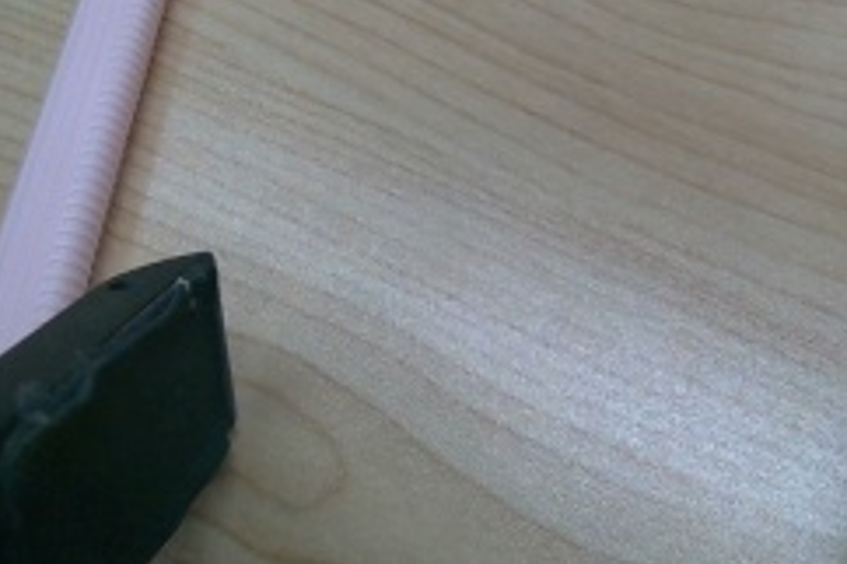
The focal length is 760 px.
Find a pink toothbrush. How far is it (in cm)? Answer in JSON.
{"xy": [36, 271], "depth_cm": 10.1}
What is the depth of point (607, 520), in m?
0.093
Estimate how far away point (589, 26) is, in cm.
12.7
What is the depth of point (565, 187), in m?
0.113
